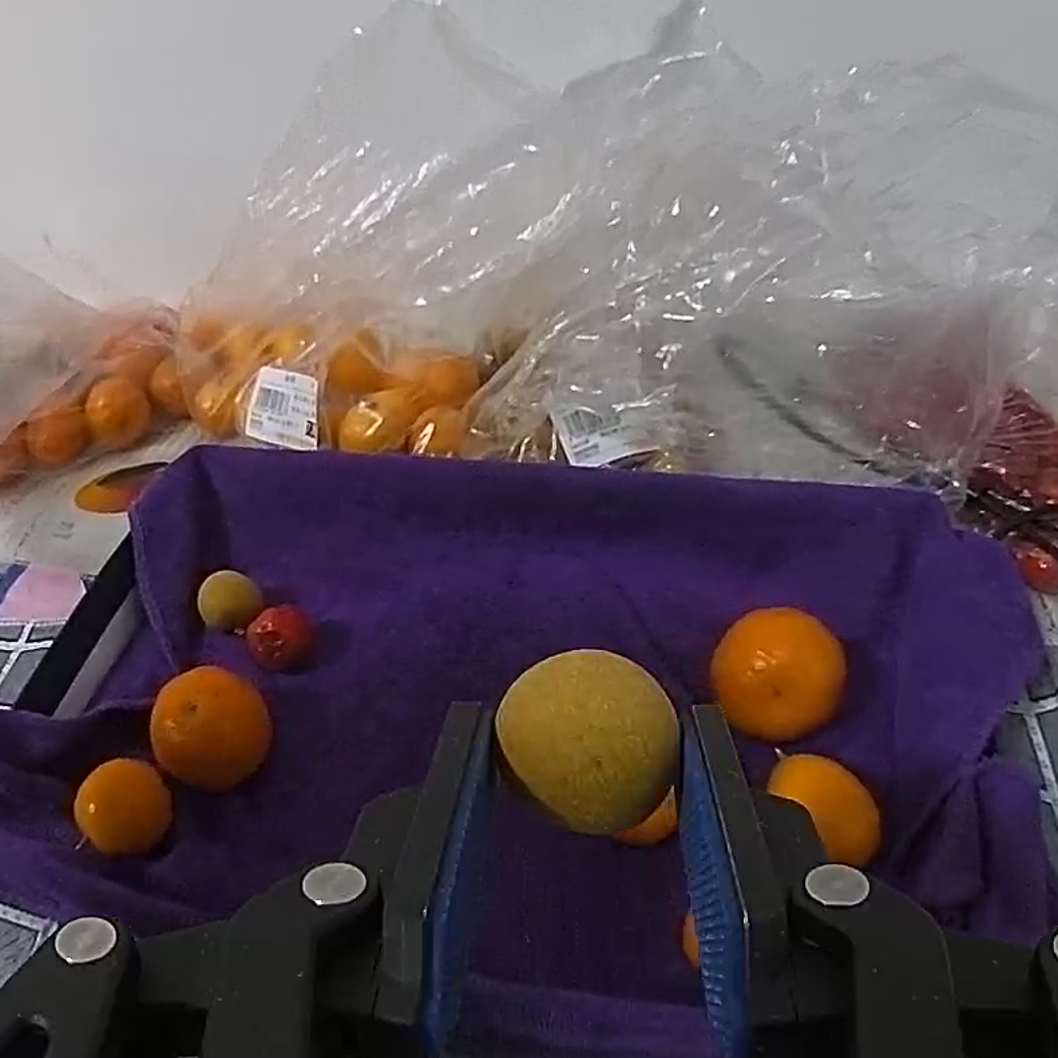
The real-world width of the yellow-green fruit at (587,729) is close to 2.6 centimetres.
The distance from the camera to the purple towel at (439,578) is 32.4 centimetres.
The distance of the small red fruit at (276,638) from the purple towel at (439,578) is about 7.2 centimetres.
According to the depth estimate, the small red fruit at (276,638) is 27.8 centimetres from the camera.
